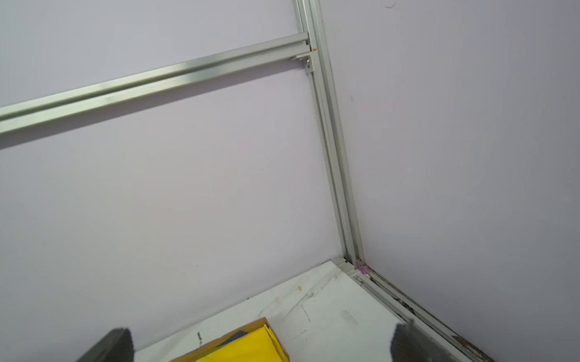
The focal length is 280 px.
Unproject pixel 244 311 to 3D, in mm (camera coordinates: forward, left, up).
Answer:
(478, 83, -215)

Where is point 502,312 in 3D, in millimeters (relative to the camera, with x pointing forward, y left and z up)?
(341, -238, -140)

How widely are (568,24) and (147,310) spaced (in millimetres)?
602

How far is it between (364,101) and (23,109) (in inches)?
18.97

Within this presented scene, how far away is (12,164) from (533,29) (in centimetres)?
60.0

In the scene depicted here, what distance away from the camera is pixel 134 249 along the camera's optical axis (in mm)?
433

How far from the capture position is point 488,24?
0.27 metres

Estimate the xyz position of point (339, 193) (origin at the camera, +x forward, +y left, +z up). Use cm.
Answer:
(55.6, -9.3, -2.2)

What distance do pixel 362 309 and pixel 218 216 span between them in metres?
0.27

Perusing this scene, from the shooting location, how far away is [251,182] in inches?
19.64

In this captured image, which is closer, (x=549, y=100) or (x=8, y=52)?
(x=549, y=100)

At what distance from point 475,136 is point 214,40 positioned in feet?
1.23

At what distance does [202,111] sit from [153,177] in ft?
0.42

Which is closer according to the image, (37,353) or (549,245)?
(549,245)

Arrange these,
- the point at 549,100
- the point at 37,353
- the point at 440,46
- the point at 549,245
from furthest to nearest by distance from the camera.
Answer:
the point at 37,353 > the point at 440,46 > the point at 549,245 > the point at 549,100

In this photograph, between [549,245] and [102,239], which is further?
[102,239]

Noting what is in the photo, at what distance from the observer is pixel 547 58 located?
242 millimetres

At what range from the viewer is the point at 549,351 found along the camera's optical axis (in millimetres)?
308

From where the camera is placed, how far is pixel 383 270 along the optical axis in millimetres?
530

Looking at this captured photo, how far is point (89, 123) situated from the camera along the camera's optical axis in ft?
1.24

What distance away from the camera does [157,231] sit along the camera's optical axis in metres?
0.44

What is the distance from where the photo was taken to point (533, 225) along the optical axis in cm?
28.7

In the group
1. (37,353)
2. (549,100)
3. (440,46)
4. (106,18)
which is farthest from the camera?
(37,353)
